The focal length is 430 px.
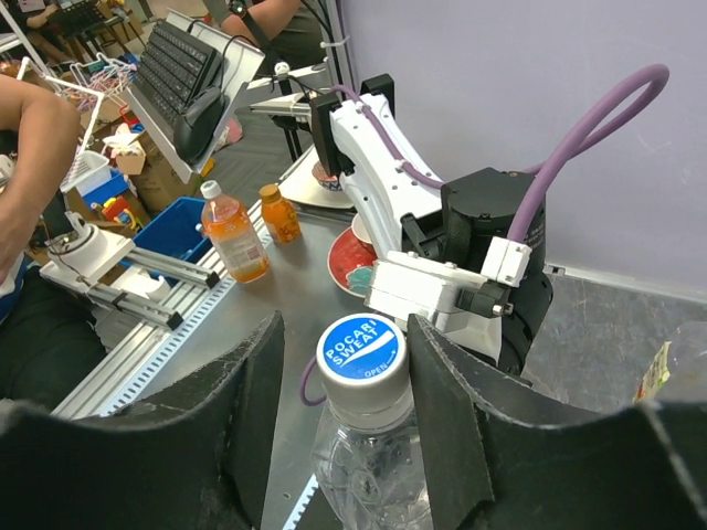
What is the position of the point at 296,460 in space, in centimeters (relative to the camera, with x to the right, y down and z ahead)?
(-7.4, 26.3, 57.9)

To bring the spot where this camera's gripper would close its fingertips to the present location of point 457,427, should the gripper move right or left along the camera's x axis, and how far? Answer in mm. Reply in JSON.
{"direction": "right", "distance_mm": 22}

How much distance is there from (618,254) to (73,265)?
1.03m

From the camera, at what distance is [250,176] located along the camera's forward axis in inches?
106.19

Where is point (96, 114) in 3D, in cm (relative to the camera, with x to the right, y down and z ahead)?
(-161.8, -96.3, 271.4)

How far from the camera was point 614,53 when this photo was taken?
0.52m

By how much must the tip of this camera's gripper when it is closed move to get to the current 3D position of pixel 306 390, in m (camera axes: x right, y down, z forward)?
(-0.066, 0.167, 0.500)

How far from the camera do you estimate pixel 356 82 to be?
2.372 ft

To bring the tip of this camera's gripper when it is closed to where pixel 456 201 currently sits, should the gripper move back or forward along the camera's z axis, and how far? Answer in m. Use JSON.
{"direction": "forward", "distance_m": 0.111}

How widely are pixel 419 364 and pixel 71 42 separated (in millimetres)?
4810

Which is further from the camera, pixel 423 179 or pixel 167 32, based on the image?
pixel 167 32

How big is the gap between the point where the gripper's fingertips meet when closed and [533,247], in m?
0.15

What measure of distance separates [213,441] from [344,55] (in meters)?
0.71

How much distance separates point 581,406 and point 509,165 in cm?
37.7

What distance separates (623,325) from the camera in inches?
24.59

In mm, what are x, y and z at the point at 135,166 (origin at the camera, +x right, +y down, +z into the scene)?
(-1168, -539, 2318)

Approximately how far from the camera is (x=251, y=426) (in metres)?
0.10

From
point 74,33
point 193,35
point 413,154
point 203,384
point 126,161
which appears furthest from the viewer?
point 74,33

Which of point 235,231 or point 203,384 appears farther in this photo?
point 235,231

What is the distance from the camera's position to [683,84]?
1.679 feet

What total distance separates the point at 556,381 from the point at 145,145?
2.39 metres

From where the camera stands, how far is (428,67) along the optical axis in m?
0.65

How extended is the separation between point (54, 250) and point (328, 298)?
23.26 inches

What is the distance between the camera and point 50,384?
2.711 ft

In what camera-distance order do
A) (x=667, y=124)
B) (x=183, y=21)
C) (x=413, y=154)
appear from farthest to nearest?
(x=183, y=21), (x=667, y=124), (x=413, y=154)

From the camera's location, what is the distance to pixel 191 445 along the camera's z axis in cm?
6.2

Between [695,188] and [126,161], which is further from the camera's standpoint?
[126,161]
